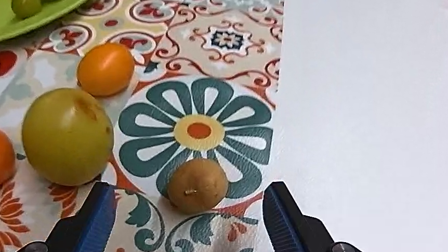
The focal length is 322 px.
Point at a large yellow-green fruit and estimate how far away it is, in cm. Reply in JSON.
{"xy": [67, 137], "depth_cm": 13.6}
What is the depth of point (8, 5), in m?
0.29
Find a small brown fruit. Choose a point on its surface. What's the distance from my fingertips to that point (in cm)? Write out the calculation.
Where the fingertips would meet: pixel (191, 191), depth ≈ 12.9 cm
Small brown fruit: pixel (197, 185), depth ≈ 13.9 cm
Ahead = object depth - fingertip depth = 13.9 - 12.9 = 1.0 cm
Right of the fingertips ≈ 0.3 cm
Down from the fingertips ≈ 0.0 cm
Total distance = sqrt(ahead^2 + right^2 + down^2) = sqrt(1.0^2 + 0.3^2 + 0.0^2) = 1.0 cm
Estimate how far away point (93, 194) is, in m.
0.11
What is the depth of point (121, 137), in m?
0.18
